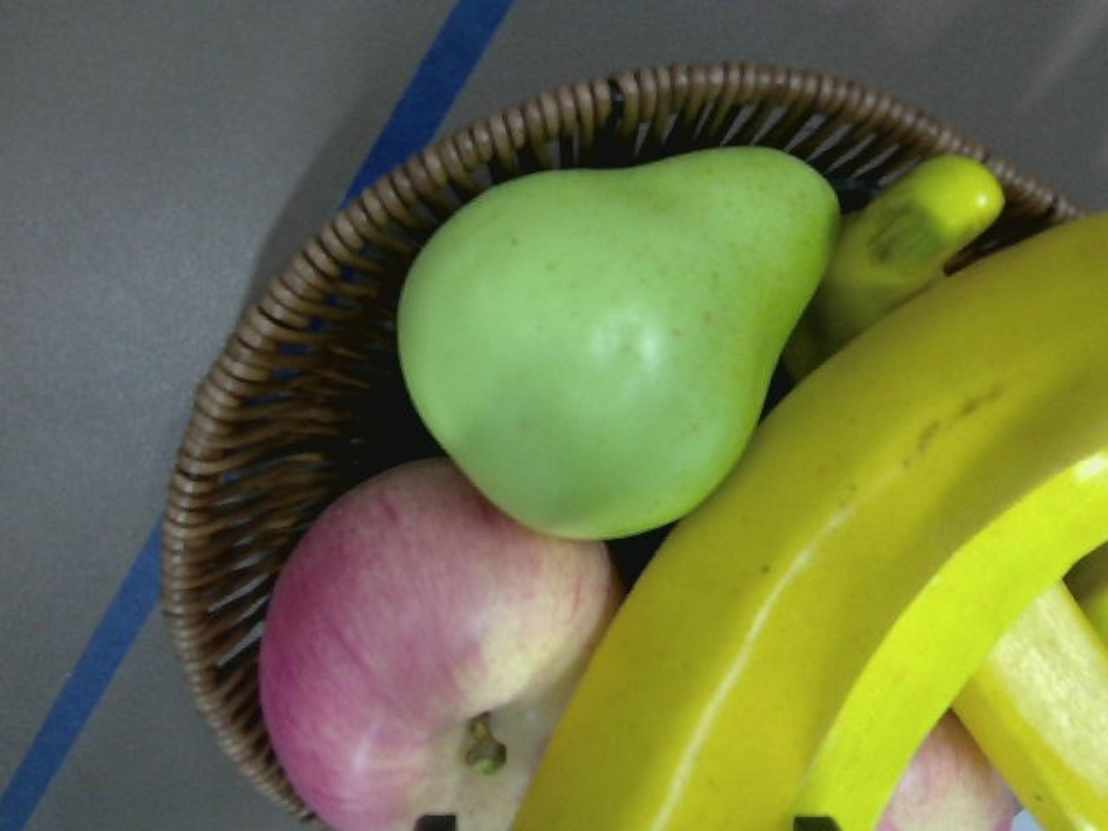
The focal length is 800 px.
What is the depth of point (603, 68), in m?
0.18
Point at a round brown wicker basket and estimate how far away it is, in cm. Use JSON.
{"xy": [302, 414], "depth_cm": 17.7}
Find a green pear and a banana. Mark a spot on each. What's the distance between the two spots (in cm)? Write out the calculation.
Green pear: at (598, 319), depth: about 12.8 cm
Banana: at (894, 250), depth: about 14.8 cm
Difference across the image: about 5.8 cm
Depth difference = 14.8 - 12.8 = 2.0 cm
Total distance = sqrt(difference across the image^2 + depth difference^2) = sqrt(5.8^2 + 2.0^2) = 6.1 cm
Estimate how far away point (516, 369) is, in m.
0.13
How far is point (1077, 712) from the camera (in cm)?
19.2
